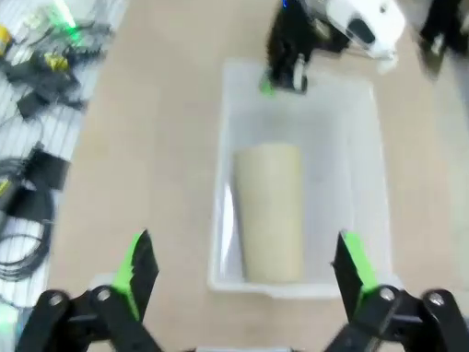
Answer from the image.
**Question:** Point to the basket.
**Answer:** 224,186

